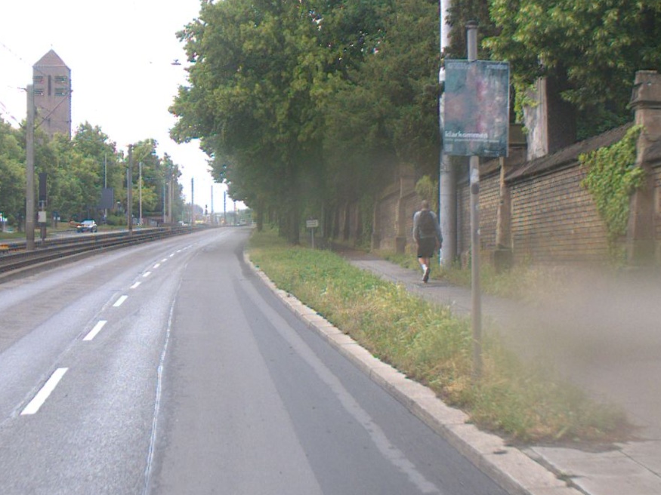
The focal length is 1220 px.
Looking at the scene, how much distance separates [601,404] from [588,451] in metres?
1.78

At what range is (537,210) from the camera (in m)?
22.4

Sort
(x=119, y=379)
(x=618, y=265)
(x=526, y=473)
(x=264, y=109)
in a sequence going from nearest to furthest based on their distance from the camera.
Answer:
(x=526, y=473) → (x=119, y=379) → (x=618, y=265) → (x=264, y=109)

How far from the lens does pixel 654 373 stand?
11.4 meters

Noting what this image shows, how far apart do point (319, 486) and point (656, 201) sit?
9.51 meters

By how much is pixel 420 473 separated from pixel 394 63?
138 ft

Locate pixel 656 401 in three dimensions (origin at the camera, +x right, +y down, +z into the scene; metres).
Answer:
(2.55, 1.15, 9.87)

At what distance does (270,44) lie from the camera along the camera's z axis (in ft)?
182

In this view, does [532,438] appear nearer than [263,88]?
Yes

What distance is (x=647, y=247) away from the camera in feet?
51.5

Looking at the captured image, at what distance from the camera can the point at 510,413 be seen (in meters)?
8.84

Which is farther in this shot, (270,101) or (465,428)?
(270,101)

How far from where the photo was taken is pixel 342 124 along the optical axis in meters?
49.7

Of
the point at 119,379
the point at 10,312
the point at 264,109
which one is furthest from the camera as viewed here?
the point at 264,109

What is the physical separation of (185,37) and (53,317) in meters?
38.4

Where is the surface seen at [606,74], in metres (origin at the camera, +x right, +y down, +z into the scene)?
(4.42, -2.66, 19.97)

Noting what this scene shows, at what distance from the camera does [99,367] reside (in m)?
13.1

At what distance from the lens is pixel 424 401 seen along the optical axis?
34.0 feet

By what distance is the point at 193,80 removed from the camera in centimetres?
6087

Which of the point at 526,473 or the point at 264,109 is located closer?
the point at 526,473

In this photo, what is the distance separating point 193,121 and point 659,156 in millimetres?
45580

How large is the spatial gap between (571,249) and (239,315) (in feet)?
18.3

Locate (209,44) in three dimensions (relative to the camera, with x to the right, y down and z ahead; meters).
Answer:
(-5.57, -8.87, 55.62)
